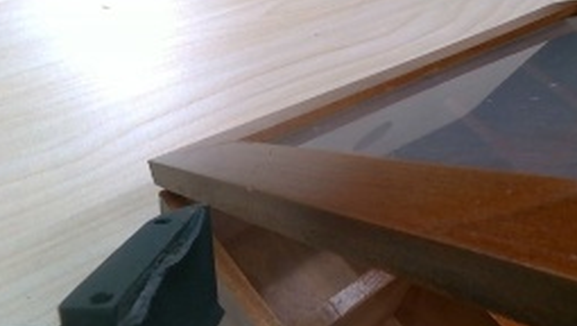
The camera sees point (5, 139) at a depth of 245 mm.
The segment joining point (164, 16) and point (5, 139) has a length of 125 mm.
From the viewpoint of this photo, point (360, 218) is 81 mm away.
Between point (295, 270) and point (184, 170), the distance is 86 mm.
